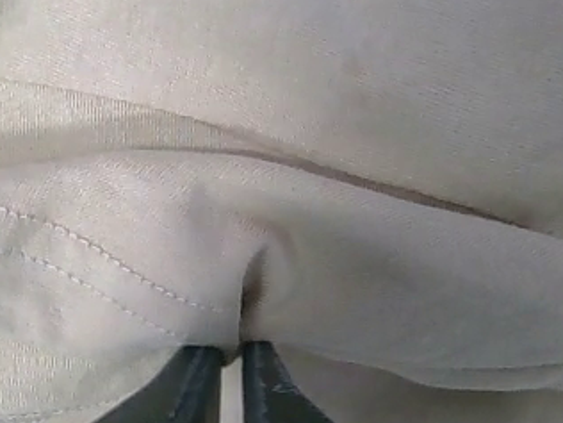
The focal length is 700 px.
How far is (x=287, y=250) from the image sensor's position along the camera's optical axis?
15.0 centimetres

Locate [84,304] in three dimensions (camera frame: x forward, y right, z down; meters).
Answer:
(0.149, -0.043, 0.020)

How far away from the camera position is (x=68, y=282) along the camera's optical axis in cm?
14.8

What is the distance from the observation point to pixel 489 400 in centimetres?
16.9

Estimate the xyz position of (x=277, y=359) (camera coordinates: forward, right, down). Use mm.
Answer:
(121, -1, 26)

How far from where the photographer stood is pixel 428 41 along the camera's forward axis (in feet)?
0.446

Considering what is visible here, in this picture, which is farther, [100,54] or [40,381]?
[40,381]

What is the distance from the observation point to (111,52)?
139 millimetres

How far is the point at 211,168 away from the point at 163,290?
28mm

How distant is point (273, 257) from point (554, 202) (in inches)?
2.39

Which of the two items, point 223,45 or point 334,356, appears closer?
point 223,45

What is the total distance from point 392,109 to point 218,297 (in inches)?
2.07

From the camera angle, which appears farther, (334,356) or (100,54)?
(334,356)

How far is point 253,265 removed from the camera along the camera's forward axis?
0.150 metres

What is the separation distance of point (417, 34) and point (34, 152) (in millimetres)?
82

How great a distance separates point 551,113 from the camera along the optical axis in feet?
0.452

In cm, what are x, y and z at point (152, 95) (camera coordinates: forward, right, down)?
(14.1, -2.6, -2.3)

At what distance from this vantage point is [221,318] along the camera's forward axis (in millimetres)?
148

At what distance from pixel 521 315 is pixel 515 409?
3.1 cm

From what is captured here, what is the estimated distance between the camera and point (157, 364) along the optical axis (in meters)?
0.157
